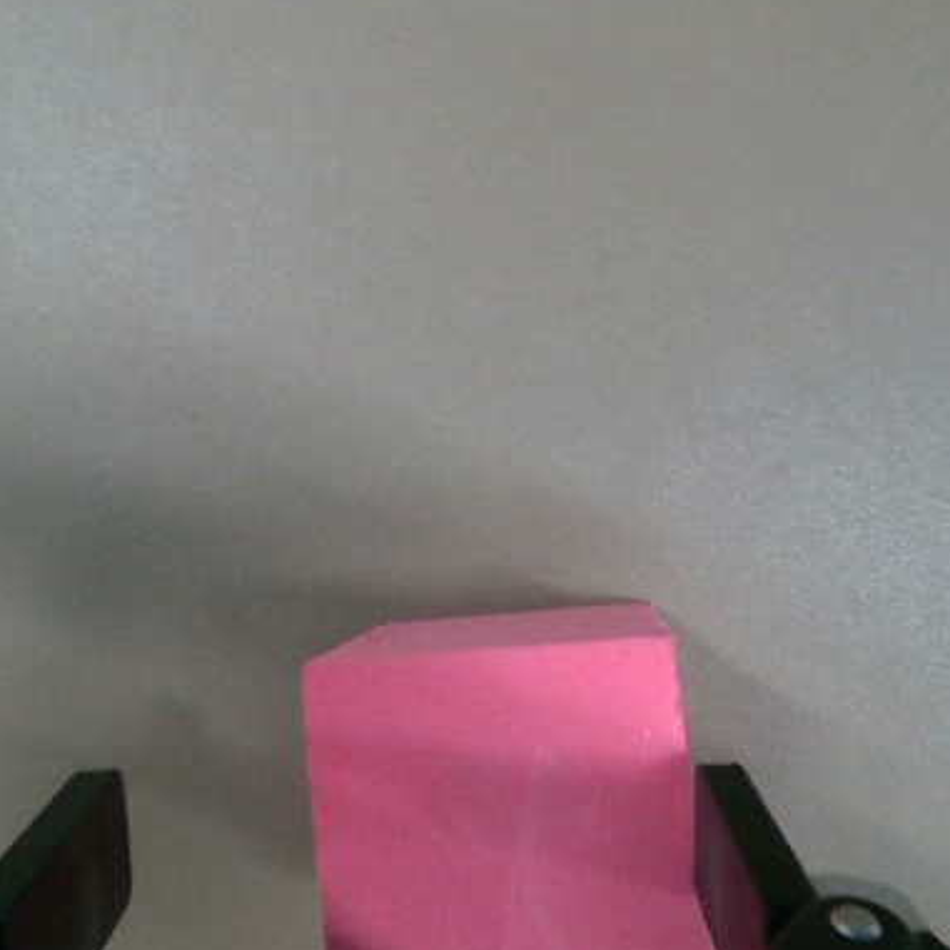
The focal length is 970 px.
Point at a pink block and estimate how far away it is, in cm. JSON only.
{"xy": [502, 776], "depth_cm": 14.8}
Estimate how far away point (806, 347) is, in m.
0.208
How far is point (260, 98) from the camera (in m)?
0.228
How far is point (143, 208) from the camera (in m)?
0.228
